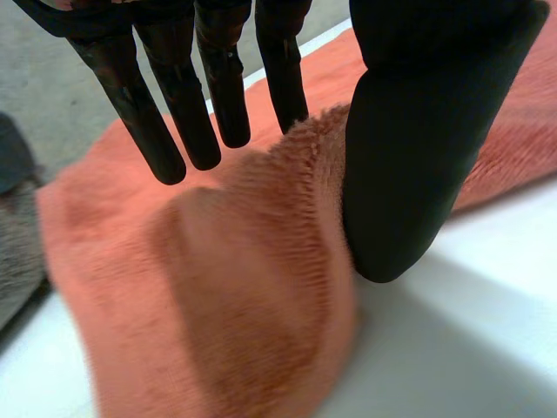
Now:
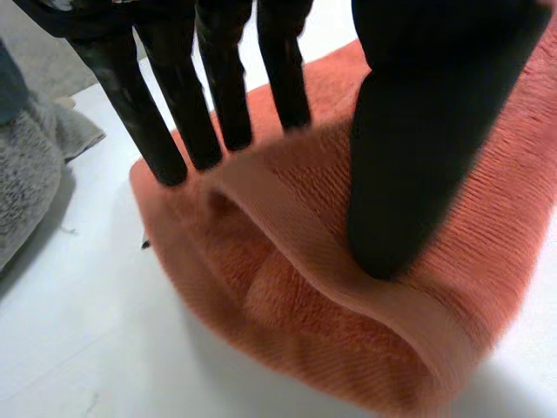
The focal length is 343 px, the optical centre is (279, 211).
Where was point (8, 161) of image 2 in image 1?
[6, 228]
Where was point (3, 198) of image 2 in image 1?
[0, 263]
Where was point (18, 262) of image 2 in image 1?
[10, 333]
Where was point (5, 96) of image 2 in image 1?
[11, 169]
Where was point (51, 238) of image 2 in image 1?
[47, 304]
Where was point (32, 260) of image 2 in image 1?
[24, 329]
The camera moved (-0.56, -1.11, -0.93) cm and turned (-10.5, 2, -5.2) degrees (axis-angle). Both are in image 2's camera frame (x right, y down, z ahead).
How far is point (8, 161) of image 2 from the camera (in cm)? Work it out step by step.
Same point in image 1: (6, 228)
Lens distortion: small
Corrected for the turn = (6, 228) rotated by (10.5, -2, 5.2) degrees = (-16, 138)
Disparity in x = -16 − 8 = -24 px
Pixels from centre = -16 − 279 = -295 px
Depth = (focal length × move right − pixels from centre × move ahead) ÷ disparity = (343 × (-0.56) − (-295) × (-0.93)) ÷ (-24) = (-192.08 − 274.35) ÷ (-24) = -466.43 ÷ (-24) = 19.4 cm
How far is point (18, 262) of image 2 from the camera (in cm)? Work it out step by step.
Same point in image 1: (10, 333)
Lens distortion: small
Corrected for the turn = (10, 333) rotated by (10.5, -2, 5.2) degrees = (-5, 244)
Disparity in x = -5 − 18 = -23 px
Pixels from centre = -5 − 279 = -284 px
Depth = (focal length × move right − pixels from centre × move ahead) ÷ disparity = (343 × (-0.56) − (-284) × (-0.93)) ÷ (-23) = (-192.08 − 264.12) ÷ (-23) = -456.2 ÷ (-23) = 19.8 cm
